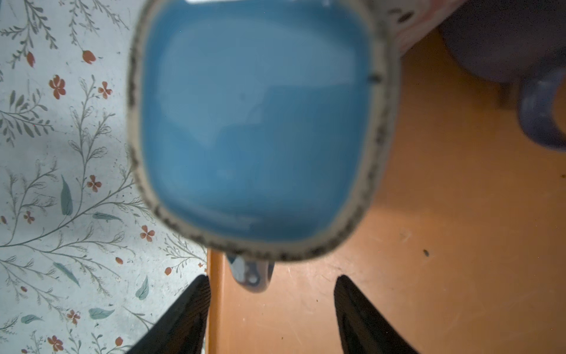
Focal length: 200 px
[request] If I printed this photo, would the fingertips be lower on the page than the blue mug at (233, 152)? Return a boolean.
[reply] true
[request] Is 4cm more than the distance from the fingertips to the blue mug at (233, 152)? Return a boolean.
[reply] false
